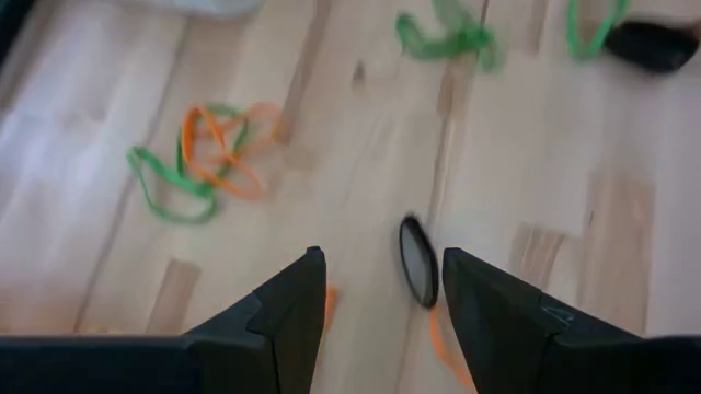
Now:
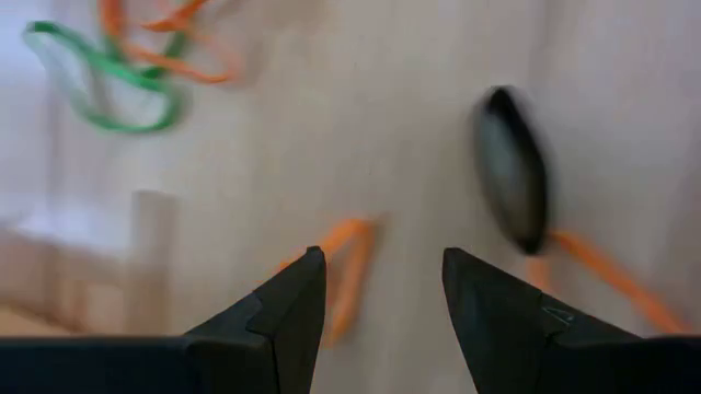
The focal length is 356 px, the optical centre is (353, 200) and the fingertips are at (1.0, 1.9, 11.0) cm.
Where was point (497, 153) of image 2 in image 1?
[409, 251]
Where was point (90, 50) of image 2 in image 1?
[164, 168]
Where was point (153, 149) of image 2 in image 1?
[192, 234]
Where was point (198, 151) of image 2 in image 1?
[225, 238]
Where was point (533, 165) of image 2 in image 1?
[430, 260]
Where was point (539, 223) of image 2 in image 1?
[434, 293]
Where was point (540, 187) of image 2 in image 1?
[434, 273]
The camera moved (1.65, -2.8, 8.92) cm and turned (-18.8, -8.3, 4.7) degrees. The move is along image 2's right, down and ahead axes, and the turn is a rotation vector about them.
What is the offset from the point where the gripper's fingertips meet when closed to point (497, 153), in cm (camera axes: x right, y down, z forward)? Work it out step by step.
In image 1: (409, 251)
Lens distortion: small
With the camera's turn undone = (409, 251) rotated by (18.8, 8.3, -4.7) degrees = (464, 125)
Shift in x = 464 - 497 = -33 px
Pixels from centre = 464 - 353 = 111 px
Depth = (focal length * move right - pixels from centre * move ahead) / shift = (356 * 1.65 - 111 * 8.92) / (-33) = (587.4 - 990.12) / (-33) = -402.72 / (-33) = 12.2 cm
Right of the camera = (x - centre x) * depth / focal length = (497 - 353) * 12.2 / 356 = 4.9 cm
Down from the camera = (y - centre y) * depth / focal length = (153 - 200) * 12.2 / 356 = -1.6 cm
Offset = (right, down, depth) - fingertips = (4.9, -1.6, 12.2) - (1.0, 1.9, 11.0) = (3.9, -3.5, 1.2) cm
Is that point where the fingertips would close? no
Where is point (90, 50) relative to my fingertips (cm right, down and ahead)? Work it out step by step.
In image 1: (164, 168)
Lens distortion: small
With the camera's turn undone = (164, 168) rotated by (18.8, 8.3, -4.7) degrees = (208, 63)
Shift in x = 208 - 90 = 118 px
Pixels from centre = 208 - 353 = -145 px
Depth = (focal length * move right - pixels from centre * move ahead) / shift = (356 * 1.65 - (-145) * 8.92) / 118 = (587.4 - (-1293.4)) / 118 = 1880.8 / 118 = 15.9 cm
Right of the camera ~ -11.9 cm
Down from the camera ~ -6.8 cm
Offset = (right, down, depth) - fingertips = (-11.9, -6.8, 15.9) - (1.0, 1.9, 11.0) = (-12.9, -8.7, 4.9) cm
Is that point where the fingertips would close? no
